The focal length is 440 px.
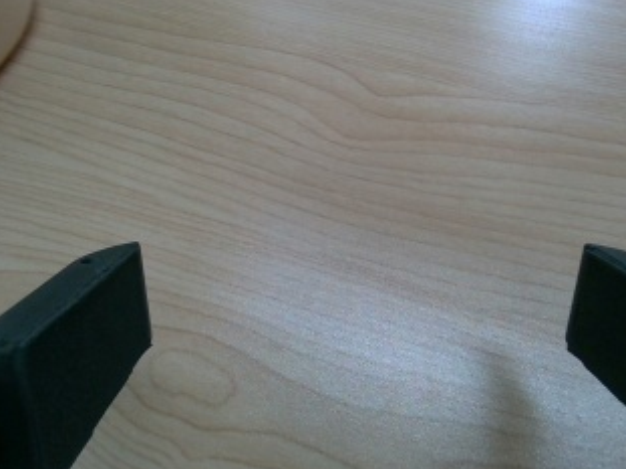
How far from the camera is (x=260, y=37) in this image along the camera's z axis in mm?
197

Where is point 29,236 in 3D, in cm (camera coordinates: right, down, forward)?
(-9.7, 0.1, 15.0)

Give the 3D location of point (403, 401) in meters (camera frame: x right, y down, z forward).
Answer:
(0.024, 0.044, 0.116)

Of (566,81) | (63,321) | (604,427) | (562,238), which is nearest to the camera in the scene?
(63,321)

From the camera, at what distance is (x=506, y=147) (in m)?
0.156

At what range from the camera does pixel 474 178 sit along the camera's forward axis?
150 millimetres

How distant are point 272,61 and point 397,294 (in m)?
0.116

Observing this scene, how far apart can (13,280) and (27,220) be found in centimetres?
2.3

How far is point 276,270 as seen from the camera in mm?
137

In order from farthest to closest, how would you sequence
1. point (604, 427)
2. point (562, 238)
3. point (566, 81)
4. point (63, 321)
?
point (566, 81) > point (562, 238) > point (604, 427) > point (63, 321)

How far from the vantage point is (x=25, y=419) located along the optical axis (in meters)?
0.057

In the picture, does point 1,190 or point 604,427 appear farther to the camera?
point 1,190

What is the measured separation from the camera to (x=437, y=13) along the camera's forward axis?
0.646 ft

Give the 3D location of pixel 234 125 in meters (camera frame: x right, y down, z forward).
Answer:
(-0.030, -0.042, 0.169)

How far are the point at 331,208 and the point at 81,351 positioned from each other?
0.094 metres

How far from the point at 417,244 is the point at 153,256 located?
0.085 metres

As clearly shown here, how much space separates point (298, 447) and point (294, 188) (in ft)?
0.268

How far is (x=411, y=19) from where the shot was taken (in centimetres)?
19.6

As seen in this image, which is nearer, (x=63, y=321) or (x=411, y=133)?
(x=63, y=321)

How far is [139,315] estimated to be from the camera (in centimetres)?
8.6

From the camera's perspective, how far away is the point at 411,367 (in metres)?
0.120

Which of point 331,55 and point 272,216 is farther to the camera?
point 331,55

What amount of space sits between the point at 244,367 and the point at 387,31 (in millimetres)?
154
